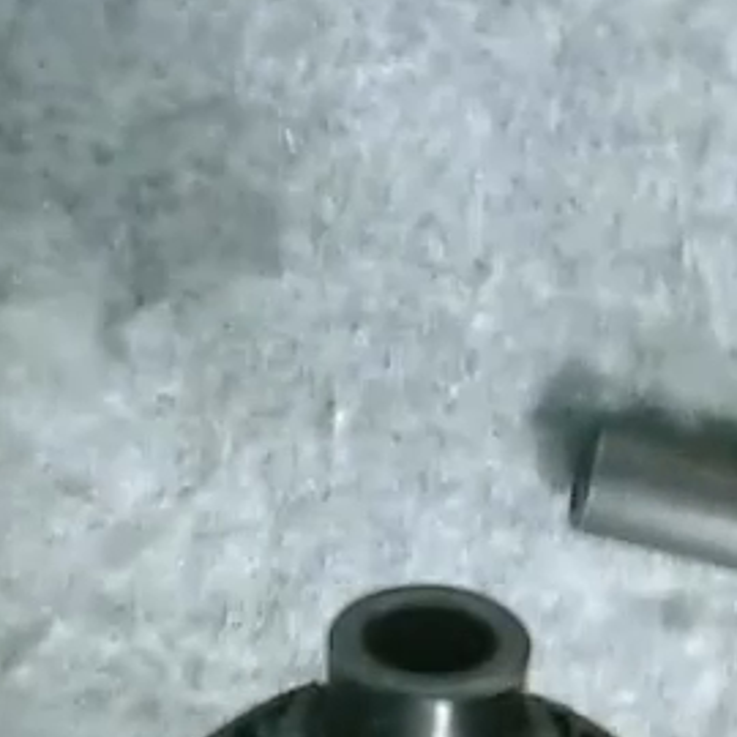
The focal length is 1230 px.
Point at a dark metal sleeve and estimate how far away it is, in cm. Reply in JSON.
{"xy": [651, 489], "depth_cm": 17.7}
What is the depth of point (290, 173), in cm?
18.0
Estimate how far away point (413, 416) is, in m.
0.190
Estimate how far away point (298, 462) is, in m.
0.191
